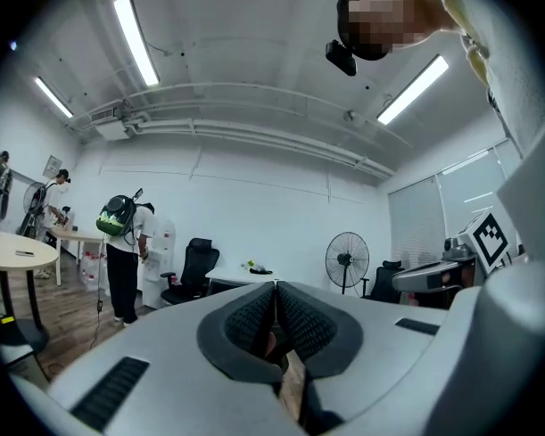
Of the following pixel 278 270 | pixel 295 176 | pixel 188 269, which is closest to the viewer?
pixel 188 269

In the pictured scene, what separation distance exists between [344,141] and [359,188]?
1.401m

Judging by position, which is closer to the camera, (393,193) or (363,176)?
(393,193)

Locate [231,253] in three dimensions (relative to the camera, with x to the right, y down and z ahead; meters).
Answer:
(-0.802, 0.699, 2.526)

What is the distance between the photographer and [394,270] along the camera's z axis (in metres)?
2.250

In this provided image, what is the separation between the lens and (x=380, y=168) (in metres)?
2.882

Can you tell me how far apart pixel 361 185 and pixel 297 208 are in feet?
7.471

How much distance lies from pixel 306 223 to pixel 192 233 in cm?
242.2

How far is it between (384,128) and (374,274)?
349.6 cm

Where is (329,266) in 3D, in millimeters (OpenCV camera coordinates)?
(1086, 923, 2372)

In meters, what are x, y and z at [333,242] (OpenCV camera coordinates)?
(1.157, 0.463, 2.419)

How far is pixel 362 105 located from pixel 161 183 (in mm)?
4578

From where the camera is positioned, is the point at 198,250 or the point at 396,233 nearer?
the point at 198,250

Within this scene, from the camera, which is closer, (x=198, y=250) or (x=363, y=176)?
(x=198, y=250)

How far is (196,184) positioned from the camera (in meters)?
2.714

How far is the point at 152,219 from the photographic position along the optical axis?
6.790 ft

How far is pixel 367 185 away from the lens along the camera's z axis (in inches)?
139.89

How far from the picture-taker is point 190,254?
7.214 ft

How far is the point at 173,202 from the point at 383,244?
17.599ft

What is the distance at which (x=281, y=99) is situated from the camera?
2318 millimetres

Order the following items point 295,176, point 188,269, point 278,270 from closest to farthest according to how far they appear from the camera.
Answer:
point 188,269 → point 278,270 → point 295,176

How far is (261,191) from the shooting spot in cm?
295.0

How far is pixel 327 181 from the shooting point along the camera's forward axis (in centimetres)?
332.8
